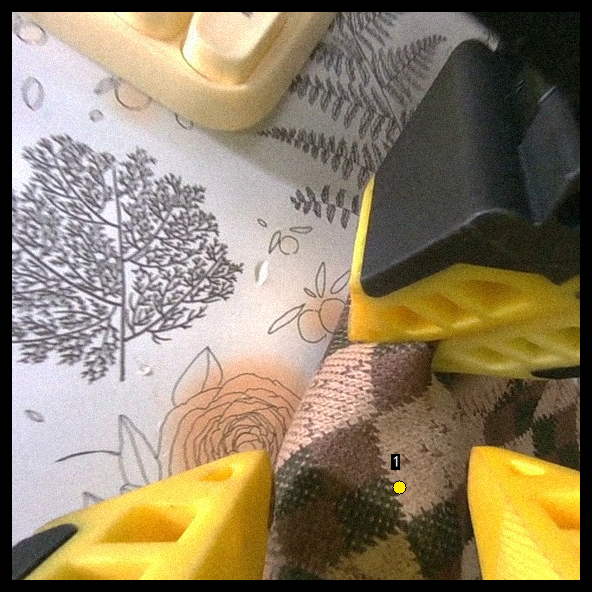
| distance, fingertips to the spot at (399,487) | 1.3 cm |
